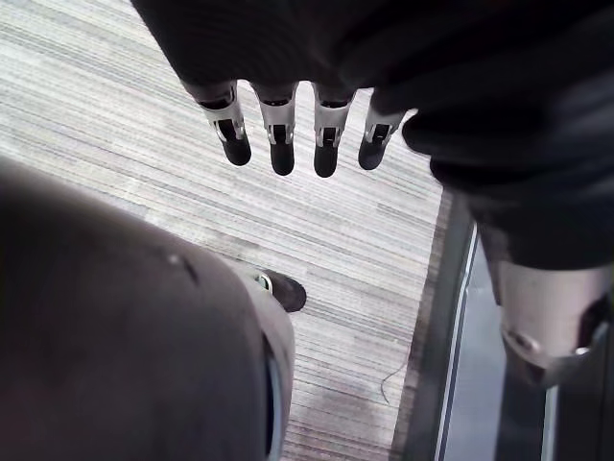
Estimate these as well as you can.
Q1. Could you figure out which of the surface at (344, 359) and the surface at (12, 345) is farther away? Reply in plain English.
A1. The surface at (344, 359), by depth.

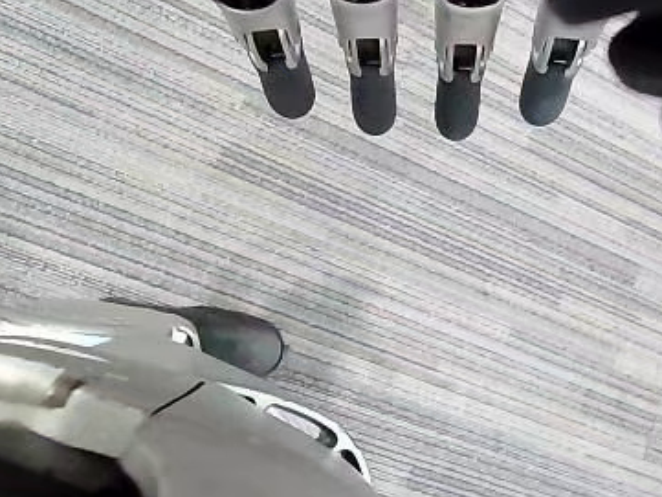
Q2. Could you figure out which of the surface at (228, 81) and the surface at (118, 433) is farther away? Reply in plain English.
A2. The surface at (228, 81), by depth.

